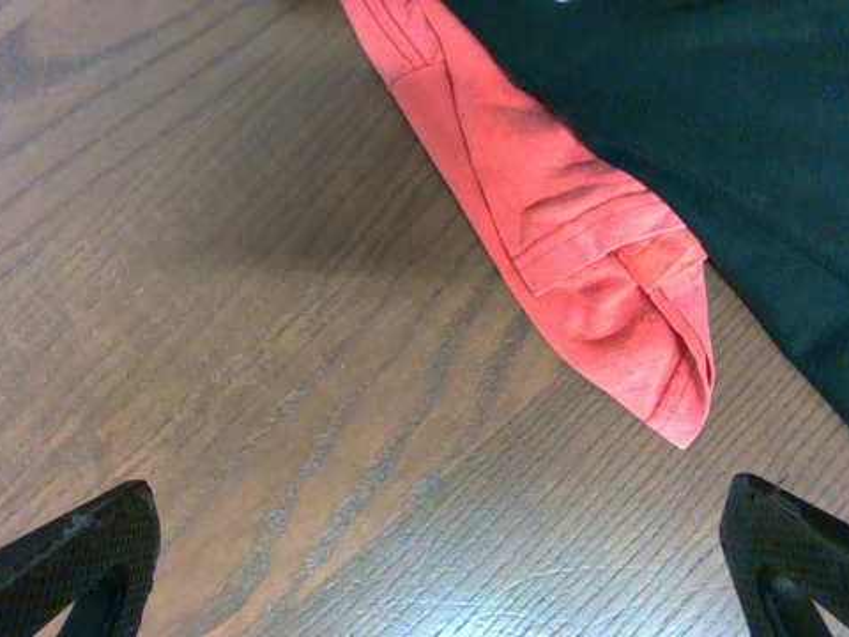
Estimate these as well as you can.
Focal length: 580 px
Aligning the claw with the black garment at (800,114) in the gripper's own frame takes 6 inches right and 2 inches up.
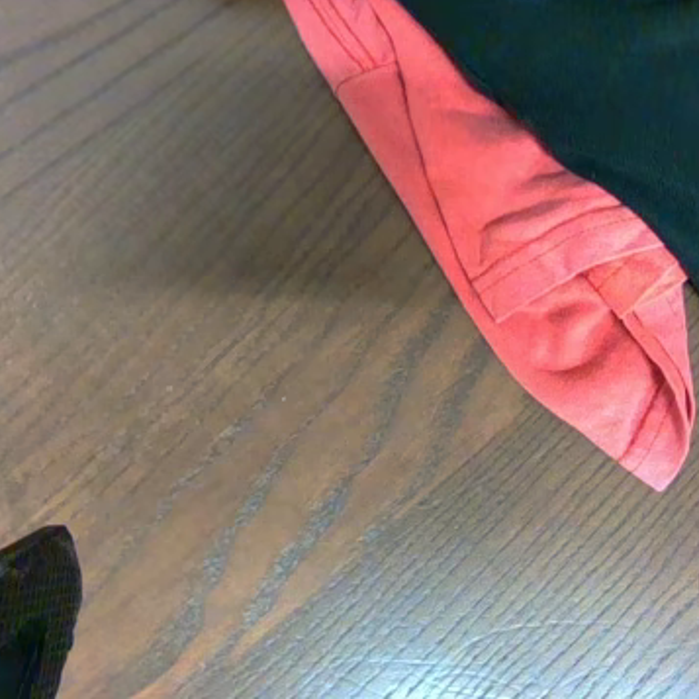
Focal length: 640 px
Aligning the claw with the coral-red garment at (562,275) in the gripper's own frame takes 2 inches right and 0 inches up.
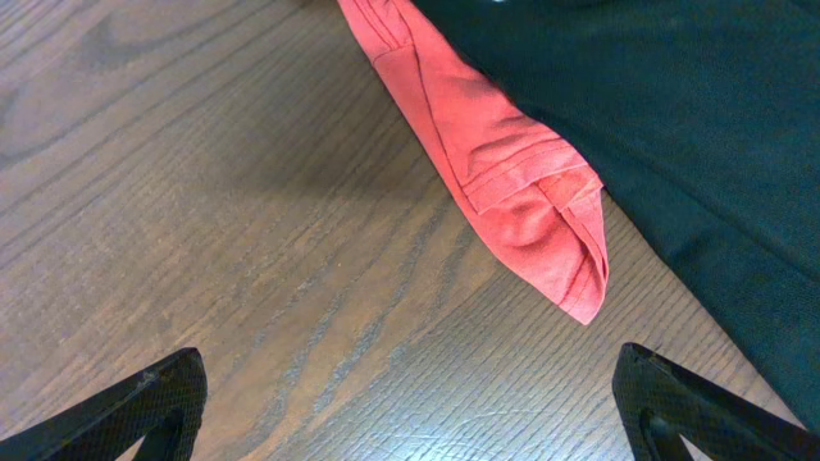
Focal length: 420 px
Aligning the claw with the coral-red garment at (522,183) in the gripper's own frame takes 2 inches right and 0 inches up.
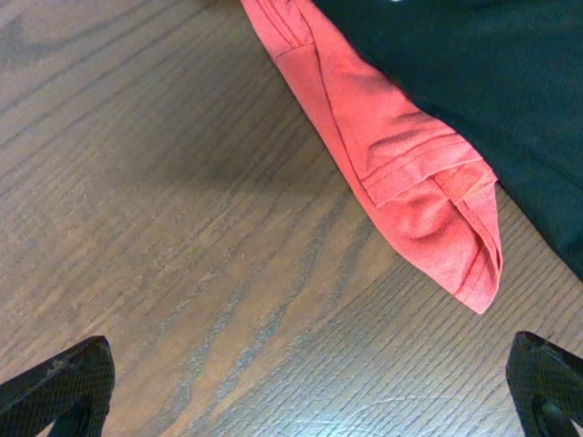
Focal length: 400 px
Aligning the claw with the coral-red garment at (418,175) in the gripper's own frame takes 2 inches right and 0 inches up.
